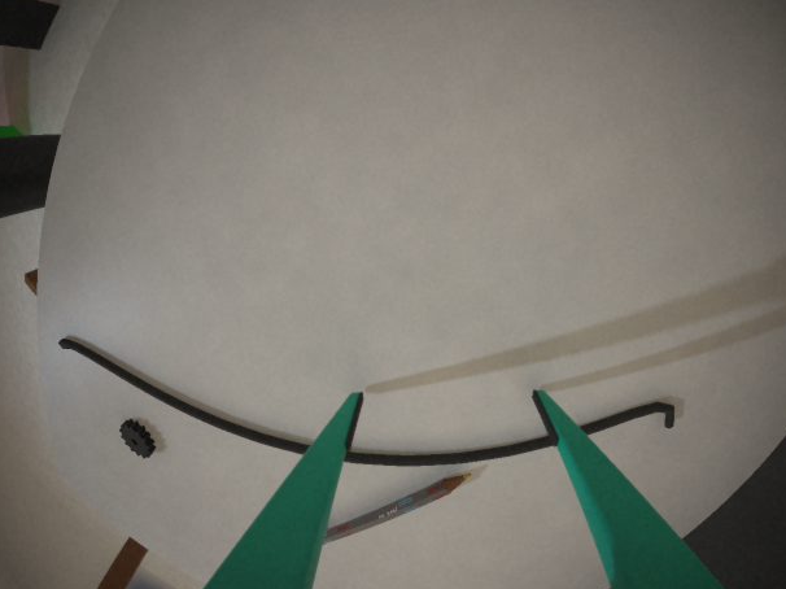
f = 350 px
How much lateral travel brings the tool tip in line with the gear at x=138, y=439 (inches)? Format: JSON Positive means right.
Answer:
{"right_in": -8.0}
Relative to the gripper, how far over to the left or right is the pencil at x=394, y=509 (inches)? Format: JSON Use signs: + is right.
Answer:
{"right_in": -1.1}
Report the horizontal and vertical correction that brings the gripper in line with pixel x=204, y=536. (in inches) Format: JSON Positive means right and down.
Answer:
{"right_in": -7.9, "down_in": 6.7}
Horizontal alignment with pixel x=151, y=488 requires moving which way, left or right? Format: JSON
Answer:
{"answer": "left"}
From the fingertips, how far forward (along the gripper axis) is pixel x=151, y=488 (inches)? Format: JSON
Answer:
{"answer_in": 0.2}
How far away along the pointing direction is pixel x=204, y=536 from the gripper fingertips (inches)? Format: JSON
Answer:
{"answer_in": 0.2}
